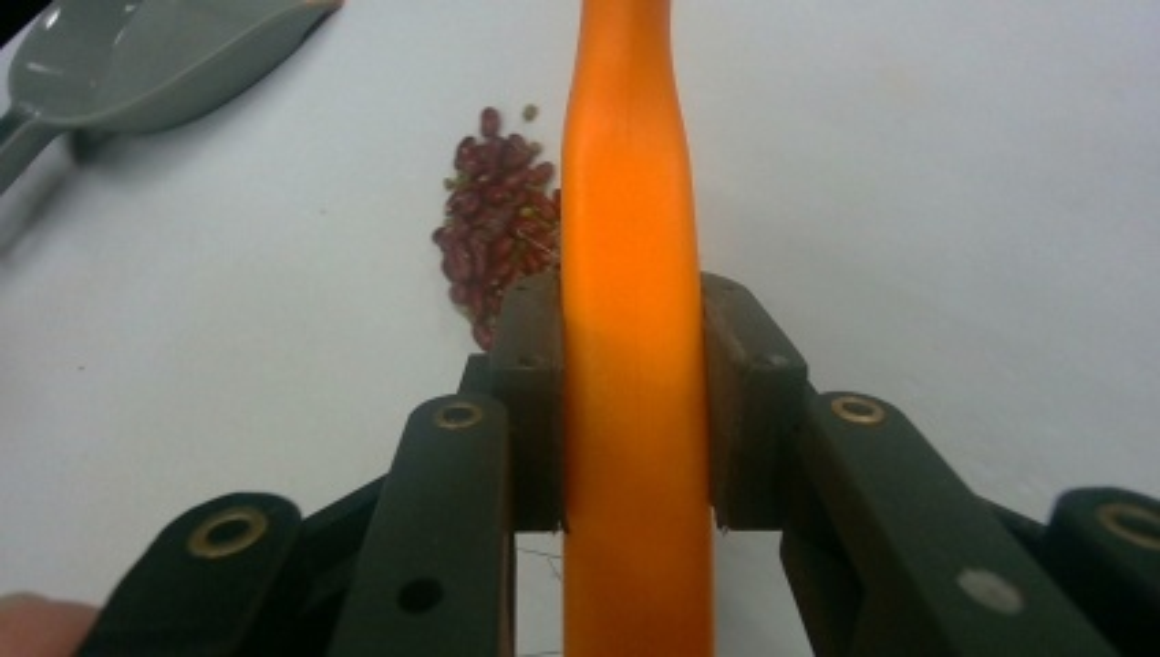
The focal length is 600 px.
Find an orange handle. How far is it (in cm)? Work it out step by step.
Pixel: (638, 540)
Opposite edges: (565, 329), (699, 328)
Apparent span = √((699 - 565)² + (329 - 328)²) = 134 px
True span ≈ 2.0 cm
Depth = focal length · true span / apparent span = 600 · 2.0 / 134 = 9.0 cm
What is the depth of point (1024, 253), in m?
0.174
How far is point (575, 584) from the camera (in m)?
0.085
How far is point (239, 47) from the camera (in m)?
0.296
